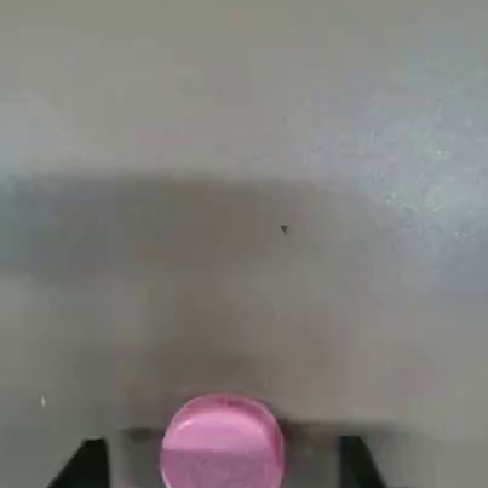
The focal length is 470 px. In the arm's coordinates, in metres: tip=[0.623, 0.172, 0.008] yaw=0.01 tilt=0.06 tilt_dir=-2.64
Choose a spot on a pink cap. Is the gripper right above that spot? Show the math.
Pink cap: at (224, 458)
Where the gripper would land: (227, 447)
Offset right in the image ≈ 0.000 m
Offset up in the image ≈ 0.003 m
Image right, in the arm's axes = (cos(yaw), sin(yaw)) = (cos(0.01), sin(0.01)) = (1.000, 0.010)
Image up, in the arm's axes = (-sin(yaw), cos(yaw)) = (-0.010, 1.000)
Move = offset right × image right + offset up × image up = 0.000 × (1.000, 0.010) + 0.003 × (-0.010, 1.000) = (0.000, 0.003) m
Target = tip + move = (0.623, 0.172) + (0.000, 0.003) = (0.623, 0.175) m
Distance to move = √(0.000² + 0.003²) = 0.003 m
Lined up (within 0.02 m)? 0.003 < 0.02, so yes
